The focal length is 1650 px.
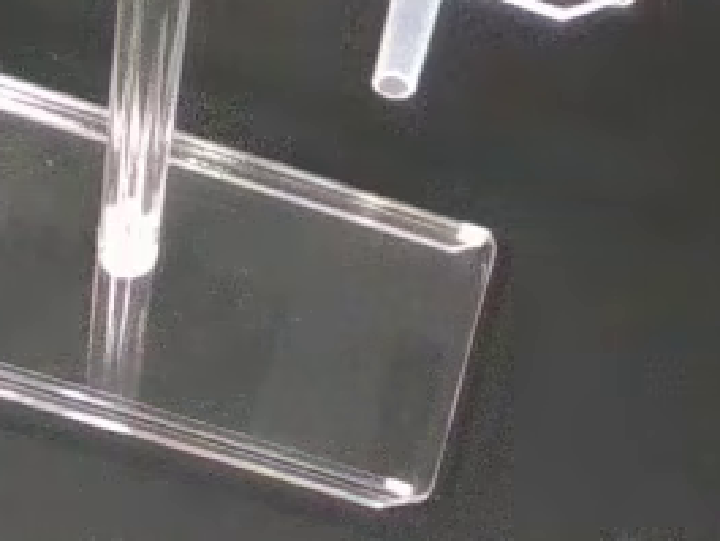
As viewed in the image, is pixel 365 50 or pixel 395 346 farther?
pixel 365 50

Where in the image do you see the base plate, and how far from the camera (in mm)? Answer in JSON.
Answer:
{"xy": [281, 360], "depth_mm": 467}

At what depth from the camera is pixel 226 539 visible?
1.424 feet

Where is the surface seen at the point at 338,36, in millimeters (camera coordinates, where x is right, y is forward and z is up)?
(-7, 542, 76)

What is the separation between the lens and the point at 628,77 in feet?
1.82

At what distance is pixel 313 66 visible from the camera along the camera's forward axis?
1.747 ft

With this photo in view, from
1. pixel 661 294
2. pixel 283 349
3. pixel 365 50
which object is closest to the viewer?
pixel 283 349

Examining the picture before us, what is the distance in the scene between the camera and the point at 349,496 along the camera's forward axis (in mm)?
447

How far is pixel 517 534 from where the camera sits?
17.66 inches

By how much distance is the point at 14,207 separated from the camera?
1.580 ft

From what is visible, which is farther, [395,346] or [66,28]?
[66,28]

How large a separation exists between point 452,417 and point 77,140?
139mm

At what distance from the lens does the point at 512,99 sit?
54.1 cm

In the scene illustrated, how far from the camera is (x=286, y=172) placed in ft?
1.66

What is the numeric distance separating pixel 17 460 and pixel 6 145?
10.3 cm

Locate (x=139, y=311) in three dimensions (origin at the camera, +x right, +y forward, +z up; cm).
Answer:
(-6.0, 46.9, -1.1)

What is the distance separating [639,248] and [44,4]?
0.657 feet

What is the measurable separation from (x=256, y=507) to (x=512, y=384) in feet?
0.27
